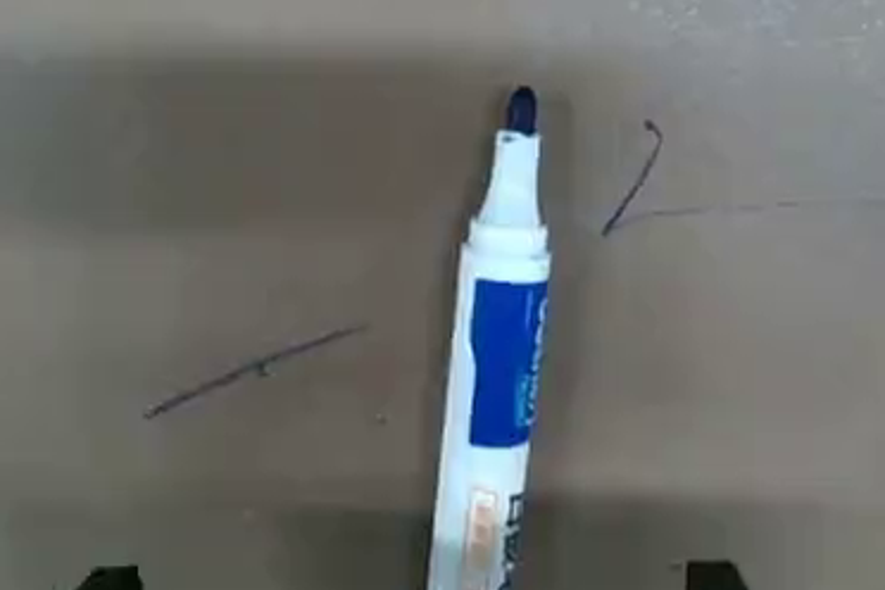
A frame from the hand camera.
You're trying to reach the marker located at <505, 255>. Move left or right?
Right.
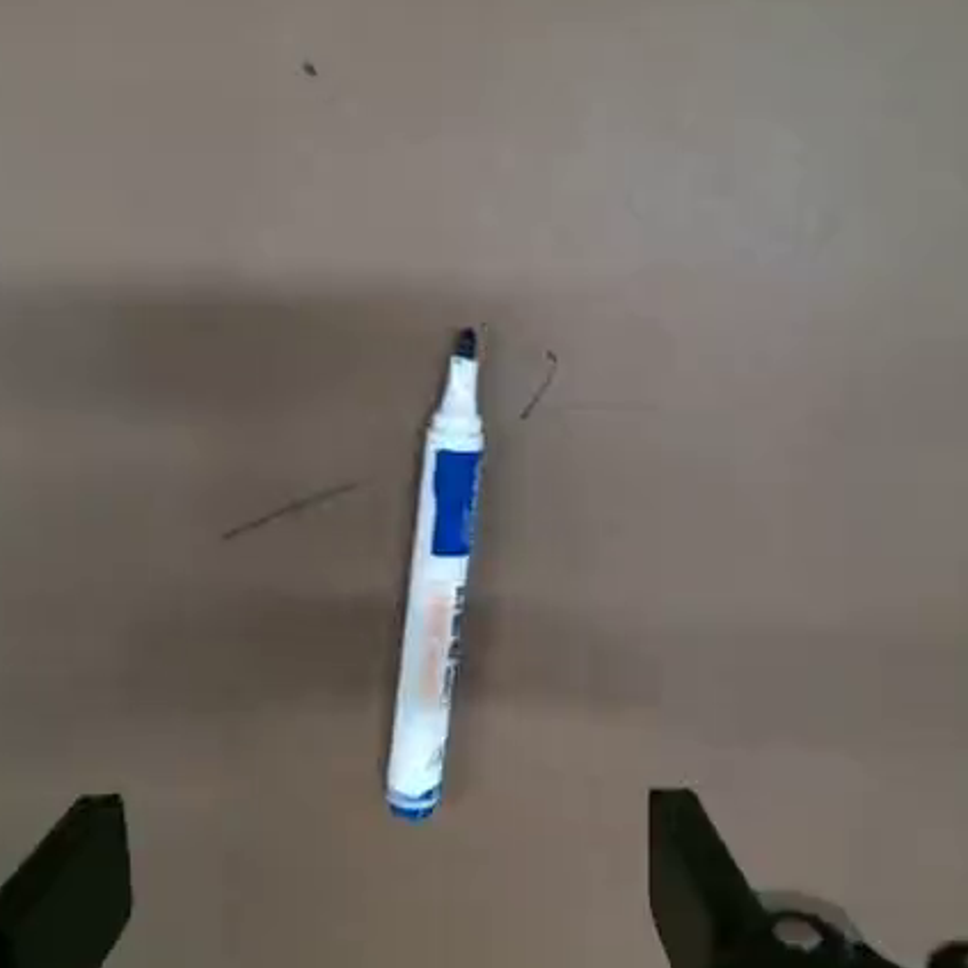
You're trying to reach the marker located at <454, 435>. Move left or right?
Right.
